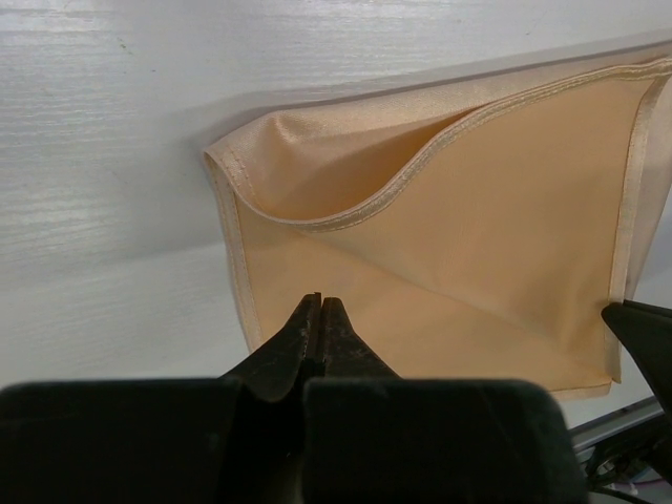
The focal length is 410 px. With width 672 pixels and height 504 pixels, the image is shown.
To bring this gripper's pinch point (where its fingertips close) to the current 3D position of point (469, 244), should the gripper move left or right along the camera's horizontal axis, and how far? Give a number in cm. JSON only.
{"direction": "right", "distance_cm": 7.6}

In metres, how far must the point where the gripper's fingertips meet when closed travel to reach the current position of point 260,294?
0.05

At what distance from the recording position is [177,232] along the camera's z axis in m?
0.16

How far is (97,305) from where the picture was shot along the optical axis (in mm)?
165

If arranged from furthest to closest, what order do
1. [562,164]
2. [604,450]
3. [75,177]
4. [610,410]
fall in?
[604,450]
[610,410]
[562,164]
[75,177]

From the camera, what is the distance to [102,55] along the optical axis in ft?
0.41

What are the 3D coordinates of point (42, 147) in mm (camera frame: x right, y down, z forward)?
(-96, -36, 132)

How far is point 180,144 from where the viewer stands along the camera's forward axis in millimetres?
146

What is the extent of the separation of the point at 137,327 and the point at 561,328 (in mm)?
266

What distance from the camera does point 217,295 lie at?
183 millimetres

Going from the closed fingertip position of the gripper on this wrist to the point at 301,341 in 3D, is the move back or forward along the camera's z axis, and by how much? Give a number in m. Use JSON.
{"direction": "back", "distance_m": 0.052}

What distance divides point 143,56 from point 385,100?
8.8 centimetres

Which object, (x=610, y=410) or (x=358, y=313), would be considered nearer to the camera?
(x=358, y=313)

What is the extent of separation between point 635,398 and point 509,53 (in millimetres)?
405

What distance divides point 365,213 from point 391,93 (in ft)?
0.16

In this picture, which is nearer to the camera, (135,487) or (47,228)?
(135,487)

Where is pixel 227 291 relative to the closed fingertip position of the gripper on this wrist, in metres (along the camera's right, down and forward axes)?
(-0.044, -0.001, 0.034)

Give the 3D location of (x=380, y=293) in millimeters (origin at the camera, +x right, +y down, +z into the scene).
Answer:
(22, 19, 219)

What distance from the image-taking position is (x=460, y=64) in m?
0.17

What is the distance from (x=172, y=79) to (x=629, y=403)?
496 mm

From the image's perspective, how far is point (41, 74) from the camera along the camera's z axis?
123mm

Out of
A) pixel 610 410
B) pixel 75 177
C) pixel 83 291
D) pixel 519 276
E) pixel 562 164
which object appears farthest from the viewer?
pixel 610 410

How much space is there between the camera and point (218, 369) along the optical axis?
0.668 feet

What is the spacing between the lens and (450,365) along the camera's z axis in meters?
0.27

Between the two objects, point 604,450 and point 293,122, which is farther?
point 604,450

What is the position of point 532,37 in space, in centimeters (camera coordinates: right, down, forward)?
(8.3, -9.5, 17.5)

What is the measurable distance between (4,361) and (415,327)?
19.5 cm
